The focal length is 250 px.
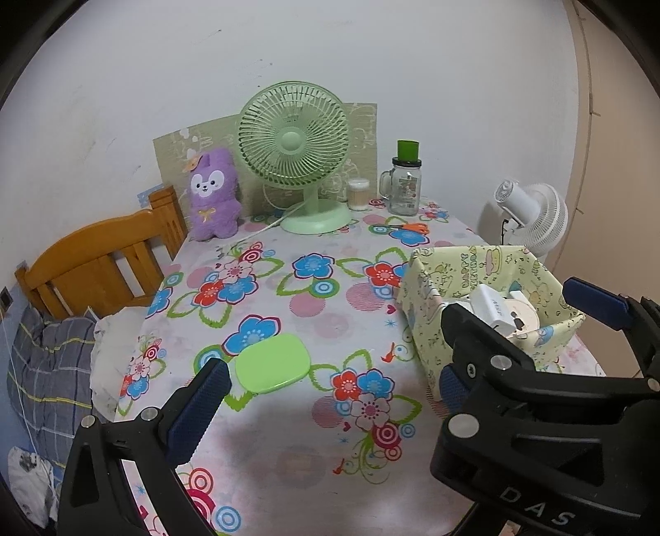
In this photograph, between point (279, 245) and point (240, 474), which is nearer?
point (240, 474)

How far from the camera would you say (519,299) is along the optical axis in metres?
0.287

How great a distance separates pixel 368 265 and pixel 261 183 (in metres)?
0.387

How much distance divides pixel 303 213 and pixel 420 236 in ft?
0.886

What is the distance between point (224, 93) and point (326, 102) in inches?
12.16

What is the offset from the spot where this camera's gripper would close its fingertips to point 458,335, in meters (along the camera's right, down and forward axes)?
(0.051, -0.016, -0.037)

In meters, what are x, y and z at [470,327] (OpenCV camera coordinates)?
(0.053, 0.015, 0.087)

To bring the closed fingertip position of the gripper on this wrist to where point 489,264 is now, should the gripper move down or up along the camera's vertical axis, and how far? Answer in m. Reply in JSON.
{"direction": "up", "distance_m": 0.068}

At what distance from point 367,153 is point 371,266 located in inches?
14.89

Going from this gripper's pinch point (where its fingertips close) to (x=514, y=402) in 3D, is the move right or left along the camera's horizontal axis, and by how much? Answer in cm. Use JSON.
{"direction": "right", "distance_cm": 4.9}

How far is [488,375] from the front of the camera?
61mm

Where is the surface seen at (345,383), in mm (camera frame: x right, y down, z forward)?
(14, 106, 270)

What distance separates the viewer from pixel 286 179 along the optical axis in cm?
44.1

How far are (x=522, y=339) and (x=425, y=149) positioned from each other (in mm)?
658

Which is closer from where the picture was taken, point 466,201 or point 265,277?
point 265,277

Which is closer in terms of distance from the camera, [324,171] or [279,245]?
[324,171]

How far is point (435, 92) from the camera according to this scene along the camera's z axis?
52.3cm

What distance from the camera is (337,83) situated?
0.483 metres

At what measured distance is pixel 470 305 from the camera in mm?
267

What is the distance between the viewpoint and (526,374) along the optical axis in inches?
2.11

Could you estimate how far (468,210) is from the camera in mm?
799

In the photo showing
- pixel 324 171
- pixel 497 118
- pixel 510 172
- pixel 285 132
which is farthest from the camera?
pixel 510 172

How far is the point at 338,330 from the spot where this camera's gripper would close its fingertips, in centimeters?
20.2

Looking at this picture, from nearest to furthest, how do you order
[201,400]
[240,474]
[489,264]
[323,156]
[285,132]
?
[201,400] < [240,474] < [489,264] < [285,132] < [323,156]

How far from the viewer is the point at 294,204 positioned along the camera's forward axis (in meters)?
0.670

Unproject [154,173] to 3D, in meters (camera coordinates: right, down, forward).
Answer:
(-0.476, -0.306, 0.506)

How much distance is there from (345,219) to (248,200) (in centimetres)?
27.5
